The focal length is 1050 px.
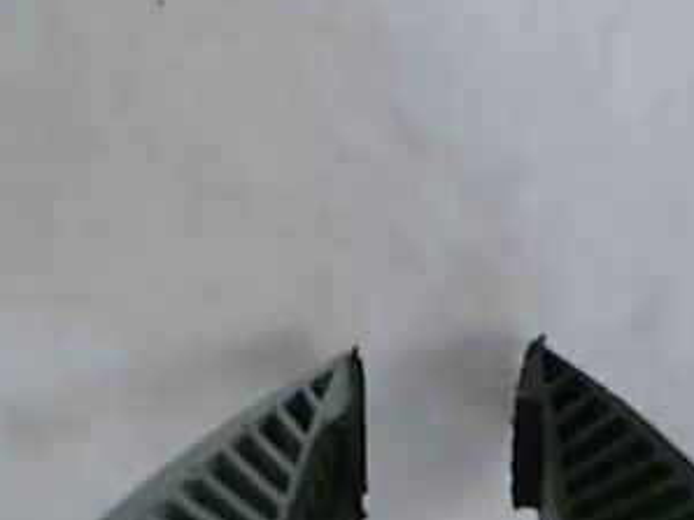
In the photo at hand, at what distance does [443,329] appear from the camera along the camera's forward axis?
0.129 metres

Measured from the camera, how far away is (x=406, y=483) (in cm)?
13.3

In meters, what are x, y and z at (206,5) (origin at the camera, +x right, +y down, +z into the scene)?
(-0.016, -0.030, 0.123)

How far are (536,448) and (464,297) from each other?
2.2cm

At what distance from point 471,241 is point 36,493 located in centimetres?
6.2

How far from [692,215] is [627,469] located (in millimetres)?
37

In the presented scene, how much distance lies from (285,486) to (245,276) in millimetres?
32

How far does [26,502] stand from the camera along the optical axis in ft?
0.446

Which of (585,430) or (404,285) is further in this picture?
(404,285)

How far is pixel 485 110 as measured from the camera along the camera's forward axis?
0.123 meters

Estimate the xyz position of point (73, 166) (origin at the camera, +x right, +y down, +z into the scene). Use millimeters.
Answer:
(-32, -11, 128)

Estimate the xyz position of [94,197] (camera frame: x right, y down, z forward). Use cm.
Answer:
(-3.0, -0.8, 12.8)

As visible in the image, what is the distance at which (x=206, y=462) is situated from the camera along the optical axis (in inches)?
4.07

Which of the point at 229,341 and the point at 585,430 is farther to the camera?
the point at 229,341

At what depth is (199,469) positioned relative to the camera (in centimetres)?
10.2

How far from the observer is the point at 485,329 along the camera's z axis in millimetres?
128

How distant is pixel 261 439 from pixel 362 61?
0.148ft

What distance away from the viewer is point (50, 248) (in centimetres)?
13.0

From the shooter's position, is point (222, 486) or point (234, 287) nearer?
point (222, 486)

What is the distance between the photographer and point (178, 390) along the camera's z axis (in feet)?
0.434

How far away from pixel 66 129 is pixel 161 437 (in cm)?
3.9
